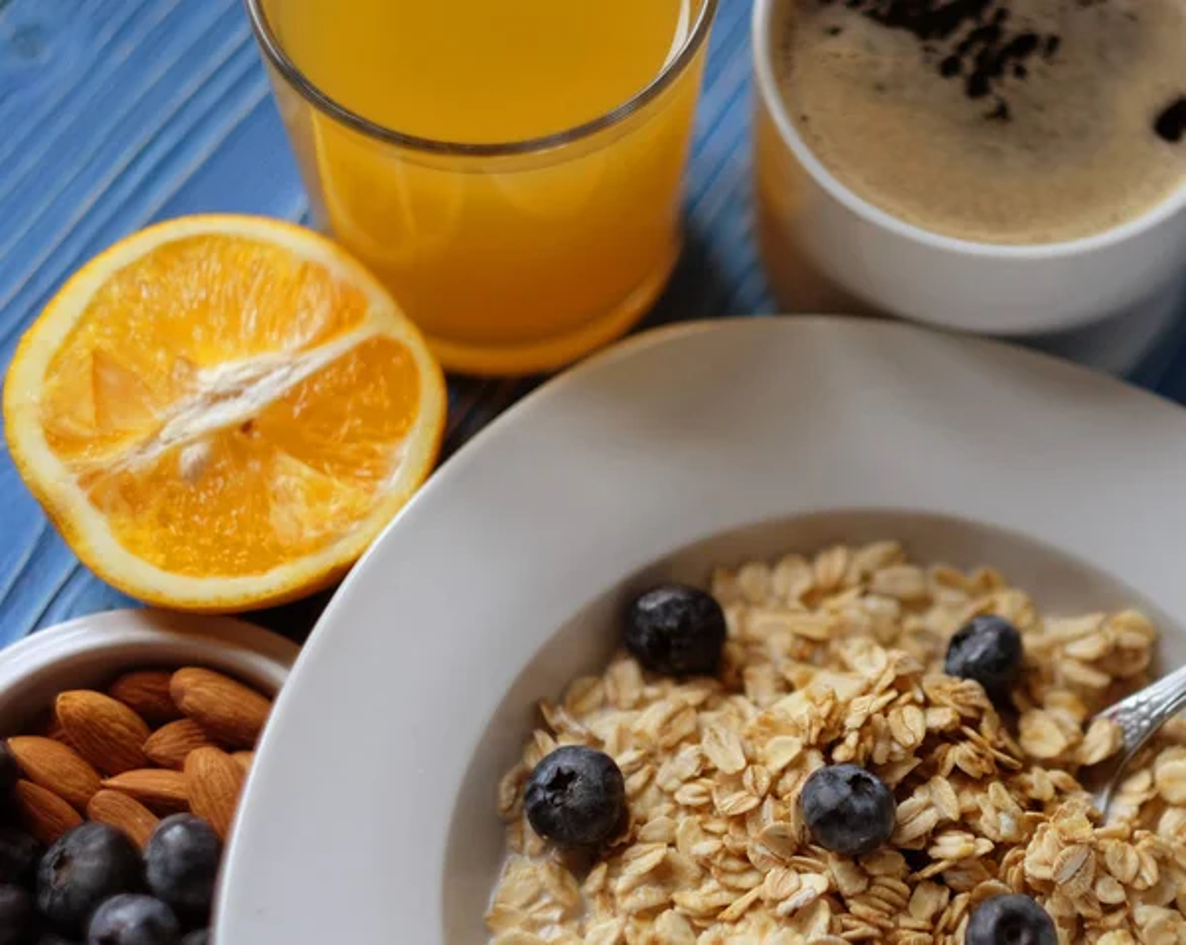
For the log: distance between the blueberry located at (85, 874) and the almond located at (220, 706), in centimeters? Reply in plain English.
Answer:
3.4 centimetres or so.
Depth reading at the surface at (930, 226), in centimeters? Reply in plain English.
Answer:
That's 40.4 centimetres.
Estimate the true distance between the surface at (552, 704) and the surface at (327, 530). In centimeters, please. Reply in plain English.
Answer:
They're about 4.7 centimetres apart.
